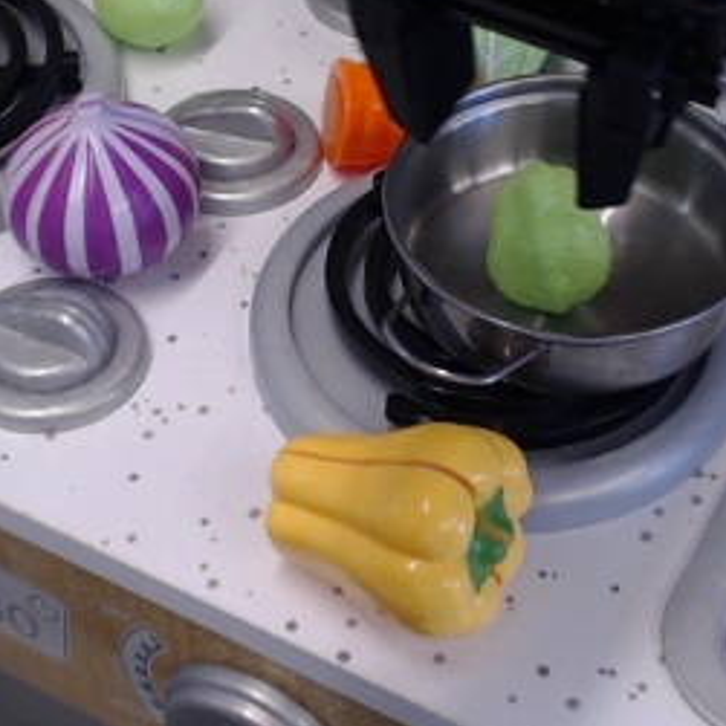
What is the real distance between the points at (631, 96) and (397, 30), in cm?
6.2
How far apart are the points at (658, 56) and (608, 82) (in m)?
0.011
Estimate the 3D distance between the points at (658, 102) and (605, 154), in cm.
1.7
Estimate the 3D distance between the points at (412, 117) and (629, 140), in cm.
6.8
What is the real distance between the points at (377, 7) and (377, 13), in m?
0.002
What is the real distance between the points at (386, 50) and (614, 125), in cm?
5.9
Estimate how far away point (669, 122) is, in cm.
40.5
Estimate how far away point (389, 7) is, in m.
0.394
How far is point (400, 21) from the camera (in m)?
0.402
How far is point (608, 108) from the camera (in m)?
0.375
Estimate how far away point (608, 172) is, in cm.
39.2
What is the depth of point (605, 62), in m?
0.369
